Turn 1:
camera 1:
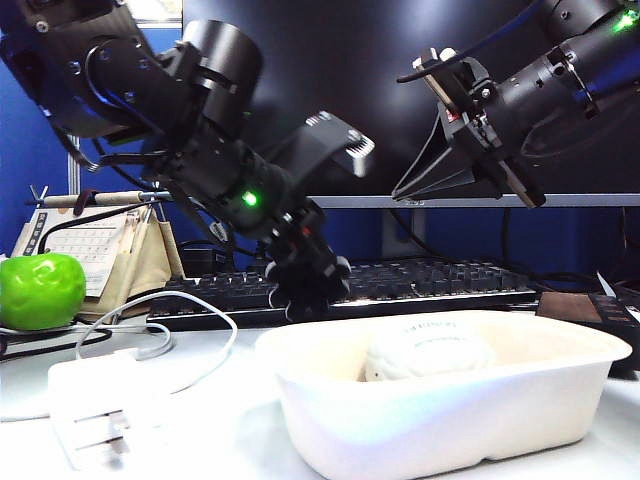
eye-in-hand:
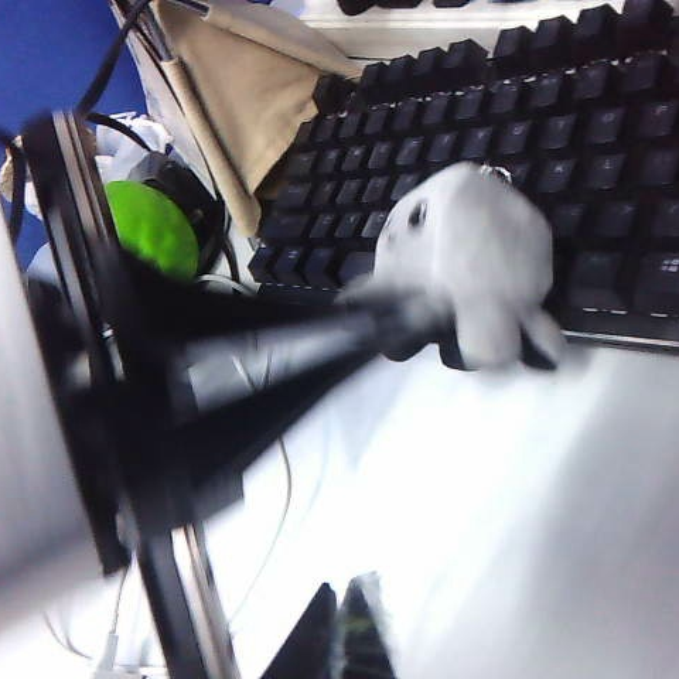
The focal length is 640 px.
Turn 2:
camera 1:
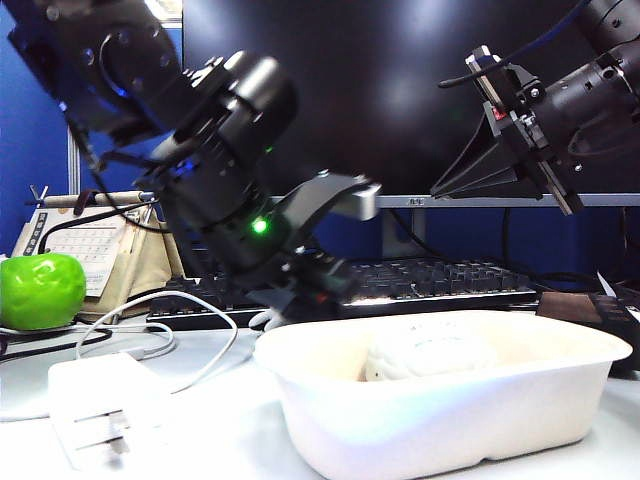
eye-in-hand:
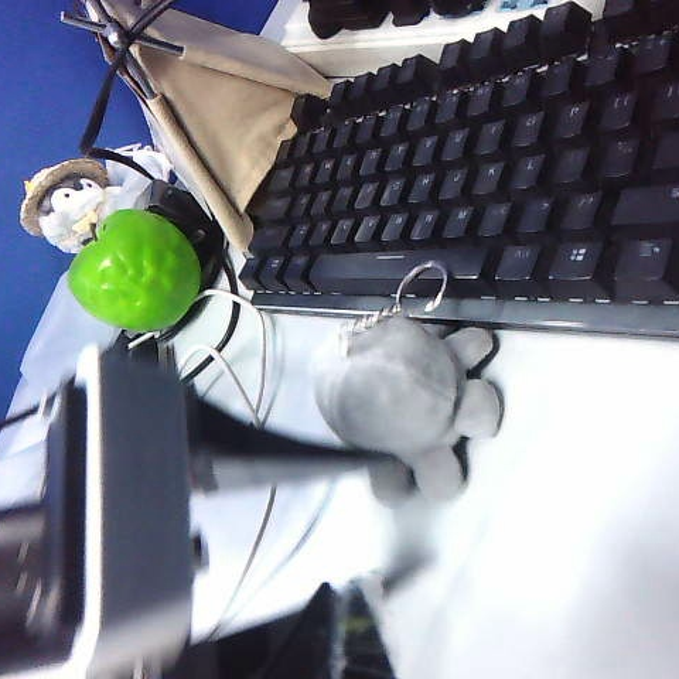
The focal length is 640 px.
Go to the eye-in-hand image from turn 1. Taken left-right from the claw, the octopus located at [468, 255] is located 0.028 m right.
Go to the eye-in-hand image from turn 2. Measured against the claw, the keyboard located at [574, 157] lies right.
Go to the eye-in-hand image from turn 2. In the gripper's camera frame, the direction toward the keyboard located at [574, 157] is up.
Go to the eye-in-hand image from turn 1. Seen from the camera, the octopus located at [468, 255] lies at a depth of 0.194 m.
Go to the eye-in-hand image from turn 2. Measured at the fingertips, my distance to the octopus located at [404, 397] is 0.142 m.
